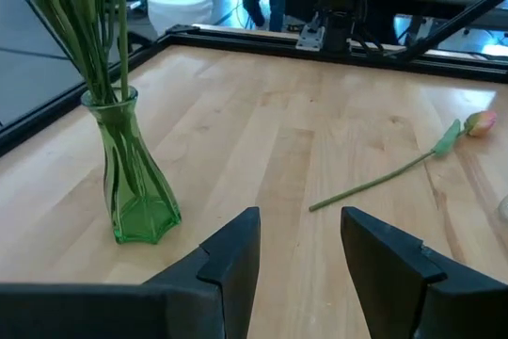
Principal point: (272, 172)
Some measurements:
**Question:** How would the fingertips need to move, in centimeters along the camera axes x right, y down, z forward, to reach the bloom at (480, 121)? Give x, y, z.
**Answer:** 28.5, -9.1, 31.9

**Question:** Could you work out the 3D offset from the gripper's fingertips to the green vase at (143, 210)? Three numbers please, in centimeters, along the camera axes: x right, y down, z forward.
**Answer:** -11.9, 1.3, 14.8

